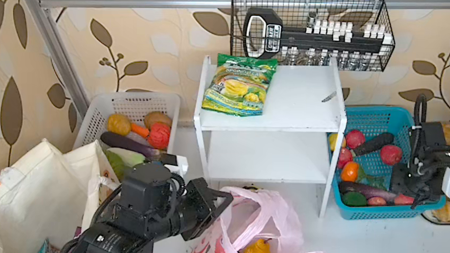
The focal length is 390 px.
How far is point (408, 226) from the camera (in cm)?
99.3
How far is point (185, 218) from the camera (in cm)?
60.7
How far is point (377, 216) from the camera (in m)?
0.977
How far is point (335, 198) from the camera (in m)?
0.940
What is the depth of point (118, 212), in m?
0.540
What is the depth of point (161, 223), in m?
0.572
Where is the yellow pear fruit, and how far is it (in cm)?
(260, 250), 88.0 cm
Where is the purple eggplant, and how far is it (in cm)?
(112, 139), 113.6 cm
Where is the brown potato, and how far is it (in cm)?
(122, 125), 114.0 cm
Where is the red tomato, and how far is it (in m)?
(159, 134), 1.091 m
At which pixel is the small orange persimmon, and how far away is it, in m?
(349, 171), 1.045 m
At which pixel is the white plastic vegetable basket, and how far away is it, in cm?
(92, 126), 111.5 cm
